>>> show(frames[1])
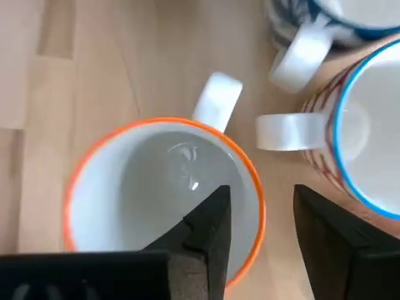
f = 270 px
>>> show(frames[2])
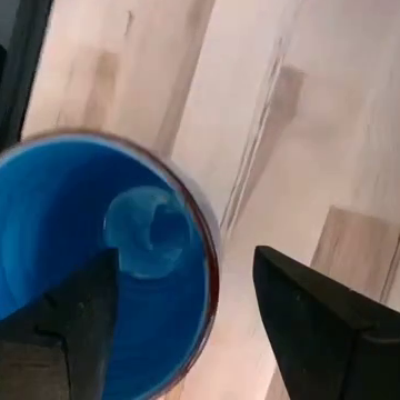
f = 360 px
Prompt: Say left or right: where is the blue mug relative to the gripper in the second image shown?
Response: Left.

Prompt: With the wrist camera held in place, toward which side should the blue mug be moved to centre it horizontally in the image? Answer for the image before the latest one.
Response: Left.

